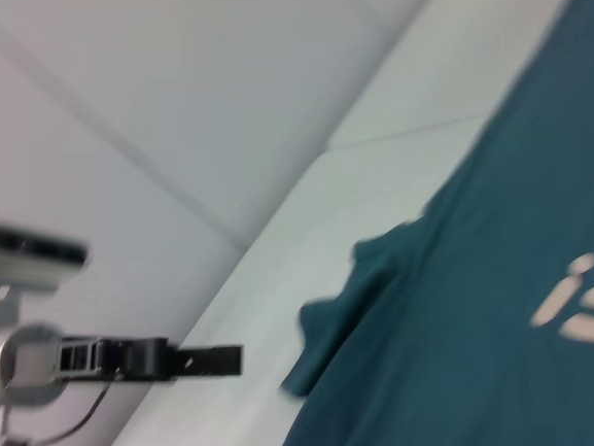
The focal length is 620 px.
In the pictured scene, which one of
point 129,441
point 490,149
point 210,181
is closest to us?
point 490,149

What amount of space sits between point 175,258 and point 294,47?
0.346 metres

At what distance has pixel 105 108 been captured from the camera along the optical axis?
799 millimetres

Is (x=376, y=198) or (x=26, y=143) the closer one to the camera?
(x=376, y=198)

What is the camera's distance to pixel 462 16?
83.0 cm

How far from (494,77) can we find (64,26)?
50.7 cm

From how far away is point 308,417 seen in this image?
18.93 inches

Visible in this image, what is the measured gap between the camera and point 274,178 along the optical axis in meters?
0.914

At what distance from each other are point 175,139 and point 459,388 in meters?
0.565

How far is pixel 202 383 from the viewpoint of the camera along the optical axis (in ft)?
2.294

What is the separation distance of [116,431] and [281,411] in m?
0.373

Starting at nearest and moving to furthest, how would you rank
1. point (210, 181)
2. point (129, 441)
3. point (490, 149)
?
point (490, 149)
point (129, 441)
point (210, 181)

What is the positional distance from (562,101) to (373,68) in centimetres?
48.9

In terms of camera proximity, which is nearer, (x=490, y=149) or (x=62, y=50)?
(x=490, y=149)

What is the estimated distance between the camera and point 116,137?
0.809 metres

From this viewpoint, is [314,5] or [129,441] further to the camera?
[314,5]

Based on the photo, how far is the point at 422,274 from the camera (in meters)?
0.495

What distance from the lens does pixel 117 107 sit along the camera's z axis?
0.805 metres

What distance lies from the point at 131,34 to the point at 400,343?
0.553 meters

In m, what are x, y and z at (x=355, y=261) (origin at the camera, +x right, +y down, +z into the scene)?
(0.055, 0.036, 0.587)

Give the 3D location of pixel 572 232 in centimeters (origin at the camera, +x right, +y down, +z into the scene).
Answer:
(17.9, 0.6, 40.7)

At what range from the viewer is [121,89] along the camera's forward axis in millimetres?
805

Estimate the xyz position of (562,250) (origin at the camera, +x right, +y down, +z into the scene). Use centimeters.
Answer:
(17.0, 1.8, 40.3)
